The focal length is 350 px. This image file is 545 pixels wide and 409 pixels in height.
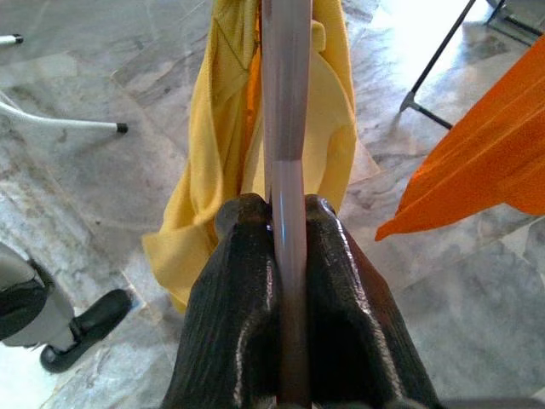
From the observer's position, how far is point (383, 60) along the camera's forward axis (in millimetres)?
1234

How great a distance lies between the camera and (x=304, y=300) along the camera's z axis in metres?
0.06

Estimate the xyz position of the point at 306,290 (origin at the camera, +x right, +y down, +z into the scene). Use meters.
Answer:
(0.006, 0.017, 0.065)

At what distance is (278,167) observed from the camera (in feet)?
0.24

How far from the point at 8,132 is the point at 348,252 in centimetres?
115.7

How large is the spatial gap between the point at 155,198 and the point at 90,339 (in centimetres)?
34.9

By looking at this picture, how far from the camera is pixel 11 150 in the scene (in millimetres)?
907

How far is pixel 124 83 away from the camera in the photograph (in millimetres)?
1059

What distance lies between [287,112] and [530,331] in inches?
39.94

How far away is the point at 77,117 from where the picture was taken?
3.213 feet

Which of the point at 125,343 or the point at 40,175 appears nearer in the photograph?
the point at 125,343

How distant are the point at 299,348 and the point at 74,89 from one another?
1.19 m

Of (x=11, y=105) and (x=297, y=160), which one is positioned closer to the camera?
(x=297, y=160)

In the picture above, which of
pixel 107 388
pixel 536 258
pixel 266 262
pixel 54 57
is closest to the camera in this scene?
pixel 266 262

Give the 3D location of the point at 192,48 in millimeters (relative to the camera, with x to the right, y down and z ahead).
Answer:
(-275, -522, 1165)

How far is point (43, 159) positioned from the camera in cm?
90.2

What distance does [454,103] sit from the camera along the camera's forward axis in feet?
3.80

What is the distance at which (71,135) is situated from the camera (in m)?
0.95

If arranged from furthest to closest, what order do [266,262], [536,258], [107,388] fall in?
[536,258] → [107,388] → [266,262]

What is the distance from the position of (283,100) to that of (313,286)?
3.7cm

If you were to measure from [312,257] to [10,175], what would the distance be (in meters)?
1.05

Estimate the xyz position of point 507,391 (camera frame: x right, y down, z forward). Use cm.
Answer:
(50.9, 41.3, 74.0)

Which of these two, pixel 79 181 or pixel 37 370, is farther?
pixel 79 181
